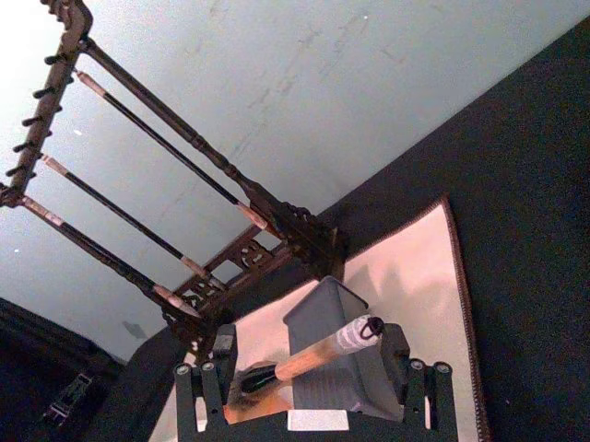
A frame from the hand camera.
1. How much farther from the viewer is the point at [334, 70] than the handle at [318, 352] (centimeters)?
21.9 cm
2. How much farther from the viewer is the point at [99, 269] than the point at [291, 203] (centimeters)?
23.0 cm
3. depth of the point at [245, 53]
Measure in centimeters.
44.1 cm
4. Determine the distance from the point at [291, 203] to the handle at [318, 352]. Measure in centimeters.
37.0 cm
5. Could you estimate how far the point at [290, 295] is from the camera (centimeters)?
45.8 cm
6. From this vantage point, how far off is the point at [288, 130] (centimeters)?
49.2 cm
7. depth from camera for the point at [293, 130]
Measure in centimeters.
49.1 cm
